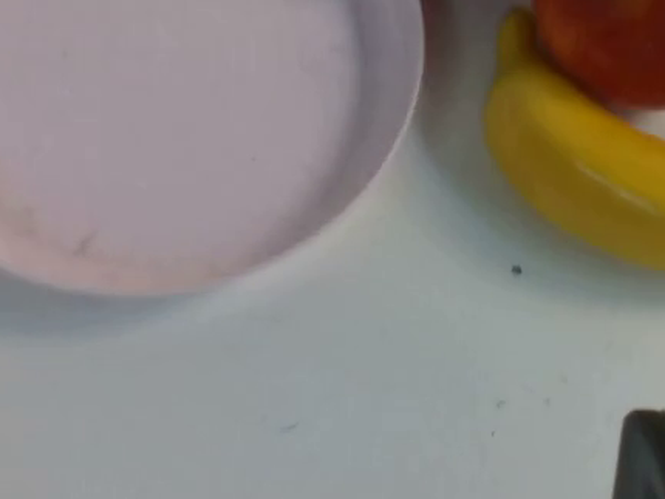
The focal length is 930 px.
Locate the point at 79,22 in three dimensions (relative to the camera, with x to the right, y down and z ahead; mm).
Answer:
(-88, -79, 332)

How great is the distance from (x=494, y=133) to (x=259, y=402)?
118 mm

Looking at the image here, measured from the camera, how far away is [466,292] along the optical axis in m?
0.311

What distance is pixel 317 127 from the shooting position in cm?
32.6

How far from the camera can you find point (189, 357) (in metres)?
0.296

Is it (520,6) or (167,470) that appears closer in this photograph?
(167,470)

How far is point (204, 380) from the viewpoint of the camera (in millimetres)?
294

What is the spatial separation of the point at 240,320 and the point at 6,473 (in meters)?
0.084

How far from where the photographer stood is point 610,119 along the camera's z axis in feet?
1.006

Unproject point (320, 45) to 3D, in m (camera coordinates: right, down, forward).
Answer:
(-0.004, -0.073, 0.337)

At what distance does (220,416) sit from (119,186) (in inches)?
3.32

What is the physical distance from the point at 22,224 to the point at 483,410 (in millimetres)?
160

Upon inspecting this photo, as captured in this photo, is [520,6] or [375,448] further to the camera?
[520,6]

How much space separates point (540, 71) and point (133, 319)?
156mm

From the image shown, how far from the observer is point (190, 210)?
311 millimetres

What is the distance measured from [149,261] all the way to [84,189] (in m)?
0.034

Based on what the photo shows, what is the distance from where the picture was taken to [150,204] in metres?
0.311

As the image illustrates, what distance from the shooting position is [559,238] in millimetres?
320

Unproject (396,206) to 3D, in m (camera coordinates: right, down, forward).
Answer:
(0.022, -0.015, 0.320)

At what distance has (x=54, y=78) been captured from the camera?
1.064ft

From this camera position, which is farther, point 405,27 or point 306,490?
point 405,27
